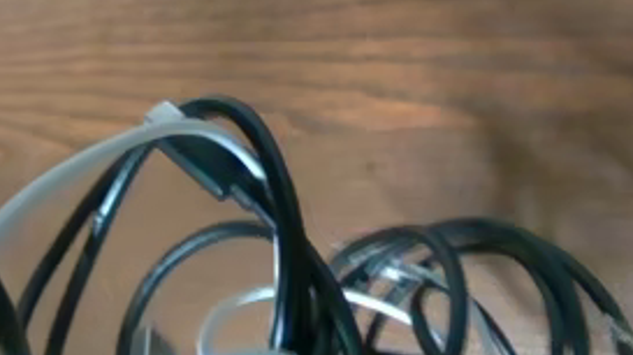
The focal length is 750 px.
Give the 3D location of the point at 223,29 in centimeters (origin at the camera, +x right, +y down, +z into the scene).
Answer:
(-5.0, -8.0, 40.3)

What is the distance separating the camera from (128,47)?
1.464 ft

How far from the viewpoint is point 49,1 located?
49.6cm

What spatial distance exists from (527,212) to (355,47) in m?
0.113

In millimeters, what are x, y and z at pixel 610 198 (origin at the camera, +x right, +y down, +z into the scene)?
(109, 8, 284)

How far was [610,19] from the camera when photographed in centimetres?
29.1

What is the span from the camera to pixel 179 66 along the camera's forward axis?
0.420 m

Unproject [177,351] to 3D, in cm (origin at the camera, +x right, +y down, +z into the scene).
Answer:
(-7.4, 9.1, 39.6)

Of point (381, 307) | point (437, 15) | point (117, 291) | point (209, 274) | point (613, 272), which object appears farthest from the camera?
point (117, 291)

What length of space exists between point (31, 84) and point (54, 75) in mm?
25

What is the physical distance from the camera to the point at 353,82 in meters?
0.353

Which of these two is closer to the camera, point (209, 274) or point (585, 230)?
point (585, 230)

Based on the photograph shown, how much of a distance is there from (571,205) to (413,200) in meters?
0.067

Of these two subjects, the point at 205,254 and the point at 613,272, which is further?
the point at 205,254

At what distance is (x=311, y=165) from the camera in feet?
1.187

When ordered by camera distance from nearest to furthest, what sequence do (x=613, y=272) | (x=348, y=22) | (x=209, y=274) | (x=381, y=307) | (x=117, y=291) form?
(x=613, y=272) → (x=381, y=307) → (x=348, y=22) → (x=209, y=274) → (x=117, y=291)

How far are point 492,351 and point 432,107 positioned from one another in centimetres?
10.5

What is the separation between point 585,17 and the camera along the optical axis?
29.7 centimetres

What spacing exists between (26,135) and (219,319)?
8.45 inches

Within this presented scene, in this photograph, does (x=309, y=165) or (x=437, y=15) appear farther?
(x=309, y=165)

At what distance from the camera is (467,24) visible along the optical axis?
325 mm

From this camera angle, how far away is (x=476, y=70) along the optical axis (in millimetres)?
319

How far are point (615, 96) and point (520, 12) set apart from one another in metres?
0.053
